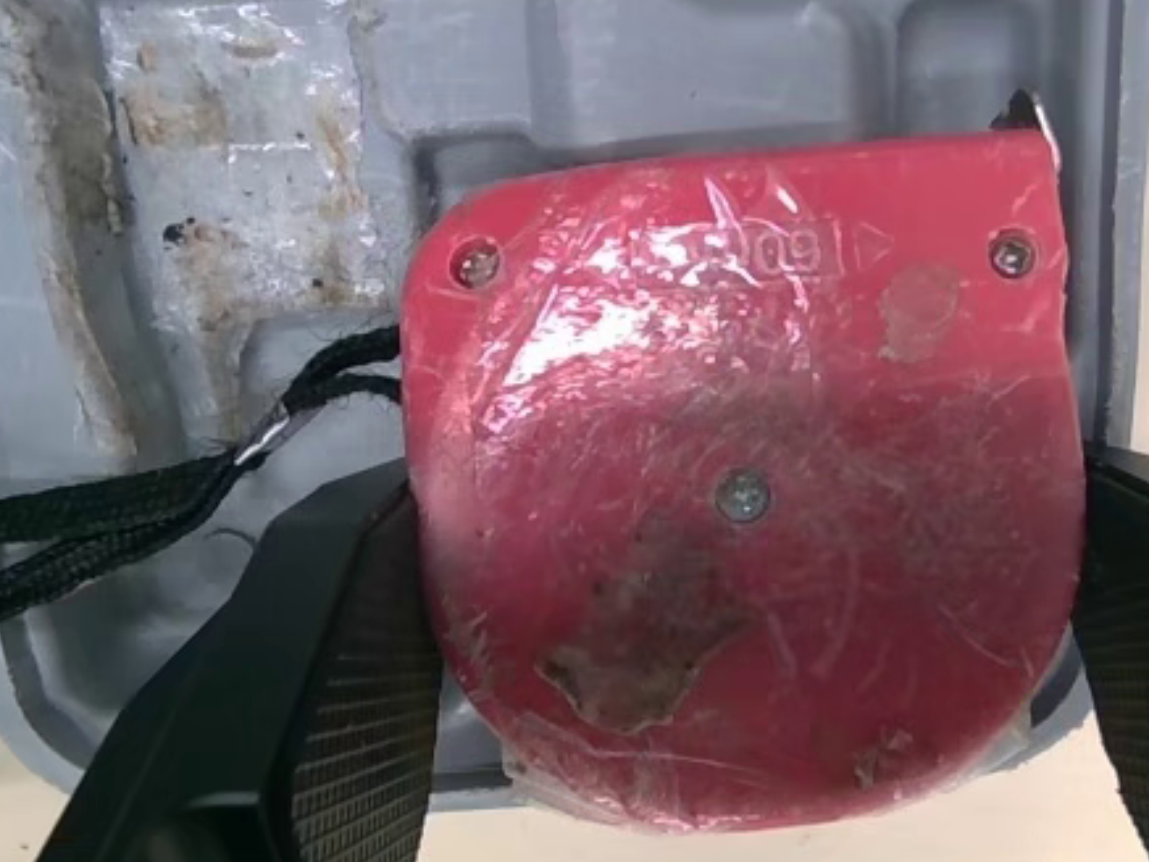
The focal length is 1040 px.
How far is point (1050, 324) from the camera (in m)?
0.09
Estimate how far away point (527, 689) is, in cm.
8.6
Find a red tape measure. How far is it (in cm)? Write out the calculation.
Position in the image: (734, 529)
Endpoints: (716, 156), (787, 825)
Span in pixels = √((787 - 716)² + (825 - 156)²) = 673 px
Real span ≈ 5.7 cm
Distance from the camera = focal length × real span / span in pixels = 1040 × 5.7 / 673 = 8.8 cm
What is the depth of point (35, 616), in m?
0.11
